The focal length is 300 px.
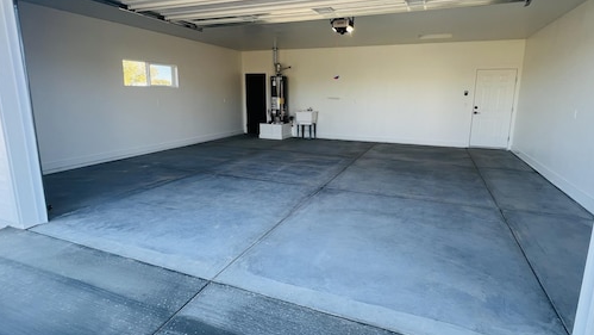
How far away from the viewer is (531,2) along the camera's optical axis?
13.6ft

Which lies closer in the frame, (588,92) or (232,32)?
(588,92)

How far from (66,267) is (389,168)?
485 cm

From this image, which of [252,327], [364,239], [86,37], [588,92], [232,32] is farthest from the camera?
[232,32]

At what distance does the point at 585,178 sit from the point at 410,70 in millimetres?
5202

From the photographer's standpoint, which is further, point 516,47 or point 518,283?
point 516,47

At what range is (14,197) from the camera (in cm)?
328

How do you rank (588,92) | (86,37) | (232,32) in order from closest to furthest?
(588,92) → (86,37) → (232,32)

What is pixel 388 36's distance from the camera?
6852mm

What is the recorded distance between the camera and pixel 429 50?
7706mm

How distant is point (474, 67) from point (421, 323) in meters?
7.60

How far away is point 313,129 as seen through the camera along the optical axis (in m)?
9.62

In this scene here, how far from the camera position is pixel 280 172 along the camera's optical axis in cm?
545

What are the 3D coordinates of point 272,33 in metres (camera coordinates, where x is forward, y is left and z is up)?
(6.93, 0.55, 3.08)

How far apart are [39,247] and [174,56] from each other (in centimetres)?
576

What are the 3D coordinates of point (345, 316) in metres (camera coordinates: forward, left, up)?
(1.93, -0.32, -0.94)

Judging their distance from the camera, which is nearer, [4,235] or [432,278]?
[432,278]

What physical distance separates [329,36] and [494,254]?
19.9ft

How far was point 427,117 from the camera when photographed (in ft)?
26.6

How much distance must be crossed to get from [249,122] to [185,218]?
7.32 meters

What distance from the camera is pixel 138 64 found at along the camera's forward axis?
6831 millimetres

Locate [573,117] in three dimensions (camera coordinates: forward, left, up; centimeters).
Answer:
(413, -406, 73)

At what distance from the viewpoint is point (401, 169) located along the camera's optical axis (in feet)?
18.4
